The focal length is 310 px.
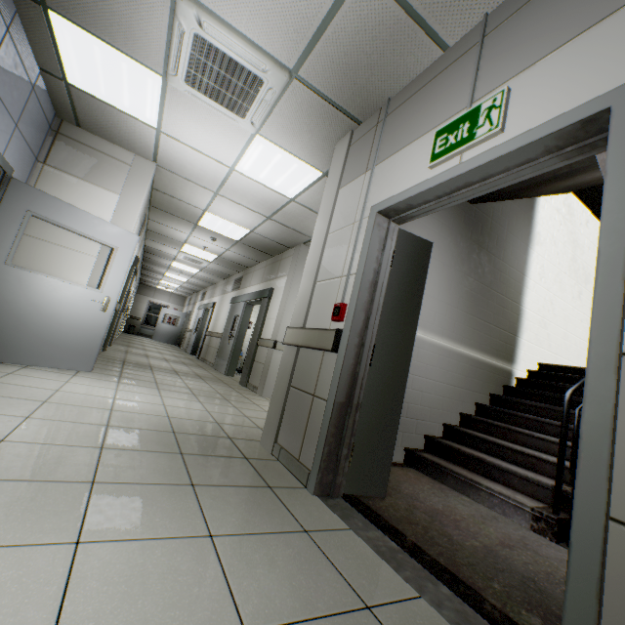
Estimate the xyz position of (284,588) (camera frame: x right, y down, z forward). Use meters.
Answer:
(-0.11, 1.05, 1.19)

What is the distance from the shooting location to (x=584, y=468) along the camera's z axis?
100 centimetres

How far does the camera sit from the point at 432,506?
2.44 meters

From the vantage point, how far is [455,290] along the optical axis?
415cm

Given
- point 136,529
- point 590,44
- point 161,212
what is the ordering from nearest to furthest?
point 136,529 → point 590,44 → point 161,212

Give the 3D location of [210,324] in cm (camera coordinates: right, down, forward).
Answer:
(-405, 48, 1240)

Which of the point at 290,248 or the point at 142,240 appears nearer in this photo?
the point at 290,248

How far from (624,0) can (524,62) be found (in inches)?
15.6

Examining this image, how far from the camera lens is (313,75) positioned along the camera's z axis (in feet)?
9.05

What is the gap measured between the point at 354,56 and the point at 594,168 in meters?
3.15

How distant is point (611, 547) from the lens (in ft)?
3.01

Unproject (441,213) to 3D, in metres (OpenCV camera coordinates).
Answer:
(1.68, -1.29, 4.05)

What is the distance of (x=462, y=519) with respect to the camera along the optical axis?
2328 mm

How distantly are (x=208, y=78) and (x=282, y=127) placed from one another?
0.84m

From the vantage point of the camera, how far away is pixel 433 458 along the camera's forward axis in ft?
11.1

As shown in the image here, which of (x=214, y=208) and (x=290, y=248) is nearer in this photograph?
(x=214, y=208)

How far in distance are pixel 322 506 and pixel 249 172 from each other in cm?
424

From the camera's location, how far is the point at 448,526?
2.12 metres

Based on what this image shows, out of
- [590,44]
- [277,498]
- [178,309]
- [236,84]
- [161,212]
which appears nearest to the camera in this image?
[590,44]

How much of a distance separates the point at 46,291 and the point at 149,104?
2.56 meters

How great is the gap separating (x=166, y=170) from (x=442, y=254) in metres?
4.44

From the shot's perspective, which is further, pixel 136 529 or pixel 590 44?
pixel 590 44

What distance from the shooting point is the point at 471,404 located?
4.26 m
